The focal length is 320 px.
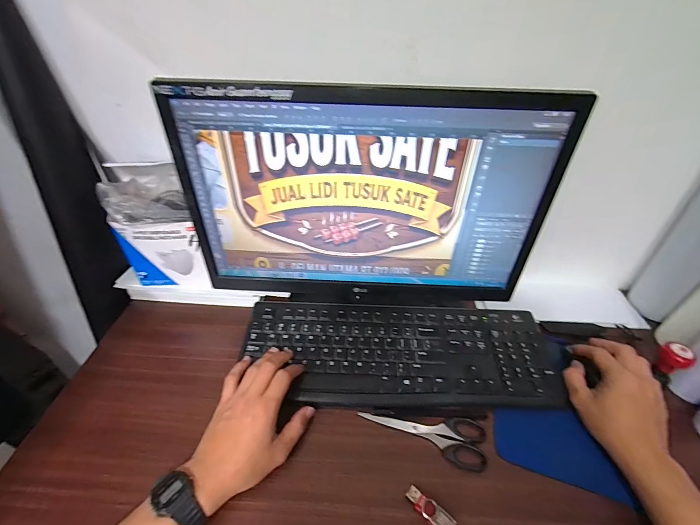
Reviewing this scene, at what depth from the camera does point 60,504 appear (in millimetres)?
337

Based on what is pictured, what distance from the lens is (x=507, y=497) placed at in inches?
13.43

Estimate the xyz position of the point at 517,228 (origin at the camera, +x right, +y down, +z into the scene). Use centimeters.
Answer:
(21.0, -4.3, 39.8)

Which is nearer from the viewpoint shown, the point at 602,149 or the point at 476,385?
the point at 476,385

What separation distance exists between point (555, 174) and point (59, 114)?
638 mm

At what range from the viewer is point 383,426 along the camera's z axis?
15.79 inches

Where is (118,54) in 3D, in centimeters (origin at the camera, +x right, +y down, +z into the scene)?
(-29.3, -26.3, 40.3)

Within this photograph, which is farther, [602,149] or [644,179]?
[602,149]

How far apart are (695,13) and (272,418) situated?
80.6 centimetres

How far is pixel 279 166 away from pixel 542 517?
0.461 m

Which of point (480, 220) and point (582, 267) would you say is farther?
point (582, 267)

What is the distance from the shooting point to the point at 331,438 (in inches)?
15.16

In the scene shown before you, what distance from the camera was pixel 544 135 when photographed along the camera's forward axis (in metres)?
0.333

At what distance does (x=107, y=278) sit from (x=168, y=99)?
0.374 m

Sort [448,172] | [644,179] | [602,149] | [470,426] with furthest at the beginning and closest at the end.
[602,149], [644,179], [470,426], [448,172]

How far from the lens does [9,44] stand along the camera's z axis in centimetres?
38.2

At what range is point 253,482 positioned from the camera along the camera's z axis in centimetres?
33.6

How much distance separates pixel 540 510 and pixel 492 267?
271 mm

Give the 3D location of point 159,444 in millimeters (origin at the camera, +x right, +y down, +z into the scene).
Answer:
(-238, 227, 397)

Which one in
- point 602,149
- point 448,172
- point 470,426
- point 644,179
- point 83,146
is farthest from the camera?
point 602,149

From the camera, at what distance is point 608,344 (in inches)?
17.14

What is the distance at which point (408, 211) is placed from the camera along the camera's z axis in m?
0.389

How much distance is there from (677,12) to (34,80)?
91.3cm
